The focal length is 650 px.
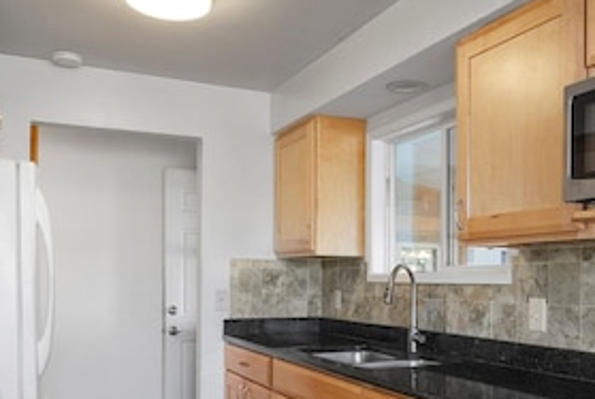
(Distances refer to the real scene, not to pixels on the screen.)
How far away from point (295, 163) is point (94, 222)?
1.56 meters

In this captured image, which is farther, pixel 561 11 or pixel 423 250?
pixel 423 250

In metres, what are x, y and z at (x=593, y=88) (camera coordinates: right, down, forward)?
(0.76, -0.28, 1.66)

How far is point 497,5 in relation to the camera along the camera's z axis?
7.05 feet

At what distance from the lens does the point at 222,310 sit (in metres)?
3.71

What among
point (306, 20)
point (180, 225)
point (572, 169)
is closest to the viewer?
point (572, 169)

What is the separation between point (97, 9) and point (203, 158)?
1.12 meters

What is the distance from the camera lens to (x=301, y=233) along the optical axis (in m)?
3.52

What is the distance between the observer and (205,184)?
378cm

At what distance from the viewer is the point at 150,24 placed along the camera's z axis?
301cm

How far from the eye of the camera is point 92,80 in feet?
11.8

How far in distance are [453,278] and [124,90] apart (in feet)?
6.72

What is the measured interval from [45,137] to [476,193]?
3.11 metres

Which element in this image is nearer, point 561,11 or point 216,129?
point 561,11

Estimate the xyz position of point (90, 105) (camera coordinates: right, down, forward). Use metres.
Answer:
(-1.08, -0.48, 3.58)

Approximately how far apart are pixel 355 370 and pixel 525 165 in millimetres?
921

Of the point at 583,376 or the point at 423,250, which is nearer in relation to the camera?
the point at 583,376

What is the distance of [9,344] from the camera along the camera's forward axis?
243cm

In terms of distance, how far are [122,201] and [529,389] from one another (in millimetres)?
3254

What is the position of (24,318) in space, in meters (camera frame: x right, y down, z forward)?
(-1.04, 0.47, 2.50)

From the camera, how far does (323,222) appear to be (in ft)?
11.3

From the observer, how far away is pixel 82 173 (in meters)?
4.40

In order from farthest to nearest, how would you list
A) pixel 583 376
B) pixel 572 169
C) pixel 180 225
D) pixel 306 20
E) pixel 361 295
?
pixel 180 225
pixel 361 295
pixel 306 20
pixel 583 376
pixel 572 169
